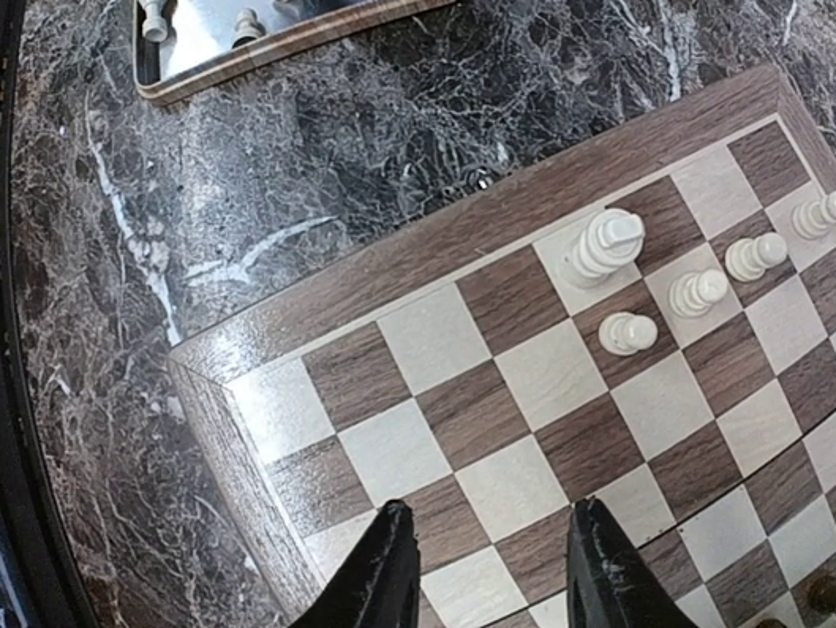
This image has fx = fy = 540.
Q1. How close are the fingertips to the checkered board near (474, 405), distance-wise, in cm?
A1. about 8.7 centimetres

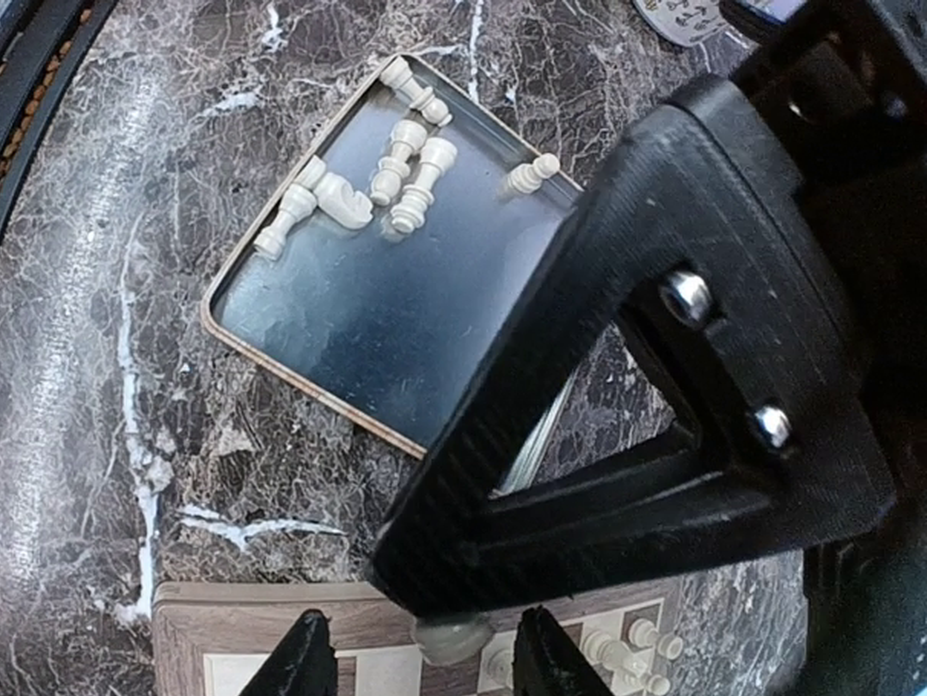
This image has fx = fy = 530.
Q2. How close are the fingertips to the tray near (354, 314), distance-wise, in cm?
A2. about 15.9 centimetres

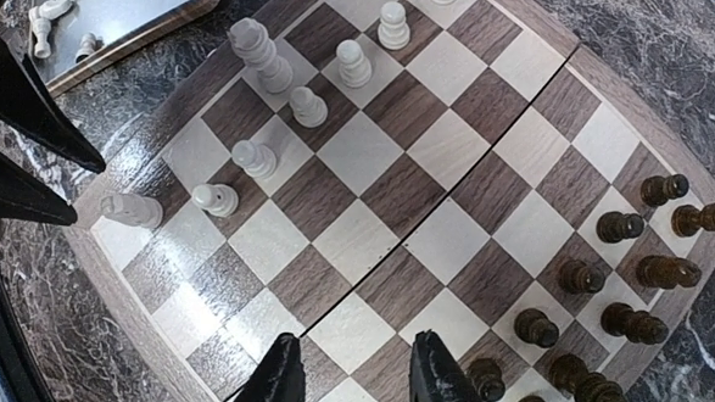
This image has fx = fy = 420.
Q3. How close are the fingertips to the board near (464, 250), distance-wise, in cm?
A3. about 10.1 centimetres

